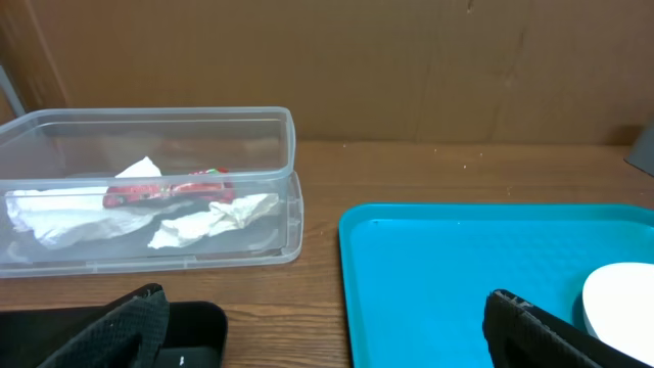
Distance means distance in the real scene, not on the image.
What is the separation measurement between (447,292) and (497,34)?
435 millimetres

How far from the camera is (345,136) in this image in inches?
24.33

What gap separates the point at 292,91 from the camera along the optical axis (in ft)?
1.88

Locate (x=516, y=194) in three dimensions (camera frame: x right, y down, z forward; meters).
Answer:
(0.265, 0.014, 0.467)

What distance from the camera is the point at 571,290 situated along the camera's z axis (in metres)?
0.31

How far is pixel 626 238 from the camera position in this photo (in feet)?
1.27

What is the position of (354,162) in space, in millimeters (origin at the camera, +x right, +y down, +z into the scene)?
(40, -37, 540)

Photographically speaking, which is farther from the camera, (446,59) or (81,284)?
(446,59)

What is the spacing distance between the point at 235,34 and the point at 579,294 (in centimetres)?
55.9

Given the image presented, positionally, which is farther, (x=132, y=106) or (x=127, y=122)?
(x=132, y=106)

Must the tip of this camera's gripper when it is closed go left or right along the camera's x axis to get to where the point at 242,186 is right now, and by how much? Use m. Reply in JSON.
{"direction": "left", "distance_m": 0.081}

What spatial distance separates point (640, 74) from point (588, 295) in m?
0.50

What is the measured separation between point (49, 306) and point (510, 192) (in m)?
0.54

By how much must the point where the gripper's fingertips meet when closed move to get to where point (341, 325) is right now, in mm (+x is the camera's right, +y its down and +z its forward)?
(12, 84, 182)

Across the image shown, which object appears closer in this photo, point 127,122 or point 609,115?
point 127,122

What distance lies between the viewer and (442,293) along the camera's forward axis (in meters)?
0.31

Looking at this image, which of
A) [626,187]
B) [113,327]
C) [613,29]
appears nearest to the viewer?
[113,327]

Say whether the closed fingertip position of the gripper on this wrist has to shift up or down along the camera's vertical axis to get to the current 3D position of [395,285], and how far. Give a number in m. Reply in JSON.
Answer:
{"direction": "down", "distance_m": 0.062}

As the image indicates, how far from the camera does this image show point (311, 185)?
47.2 centimetres

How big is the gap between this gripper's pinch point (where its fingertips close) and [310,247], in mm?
266

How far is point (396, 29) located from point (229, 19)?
262mm

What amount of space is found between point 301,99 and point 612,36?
51.9 centimetres

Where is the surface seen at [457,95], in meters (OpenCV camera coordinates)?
(0.224, -0.157, 0.580)

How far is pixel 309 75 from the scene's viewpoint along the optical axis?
1.831 ft

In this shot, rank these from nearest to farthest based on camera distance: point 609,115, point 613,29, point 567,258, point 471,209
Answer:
1. point 567,258
2. point 471,209
3. point 613,29
4. point 609,115

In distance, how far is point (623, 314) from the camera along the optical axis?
0.28 m

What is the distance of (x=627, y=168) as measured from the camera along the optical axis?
0.55 meters
